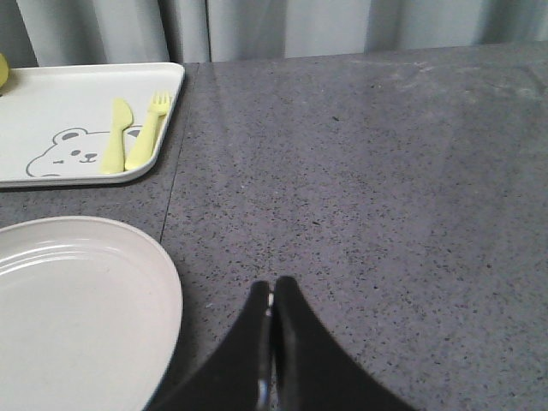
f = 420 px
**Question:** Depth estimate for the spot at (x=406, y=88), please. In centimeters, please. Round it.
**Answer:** around 53 centimeters

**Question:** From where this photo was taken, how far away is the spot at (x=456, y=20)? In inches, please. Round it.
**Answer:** around 25 inches

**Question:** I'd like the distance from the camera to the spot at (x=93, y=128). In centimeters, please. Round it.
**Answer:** around 48 centimeters

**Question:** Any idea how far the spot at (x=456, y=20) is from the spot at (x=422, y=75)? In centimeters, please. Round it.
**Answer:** around 14 centimeters

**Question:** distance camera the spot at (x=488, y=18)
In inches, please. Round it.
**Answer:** around 25 inches

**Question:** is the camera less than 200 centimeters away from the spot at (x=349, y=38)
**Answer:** yes

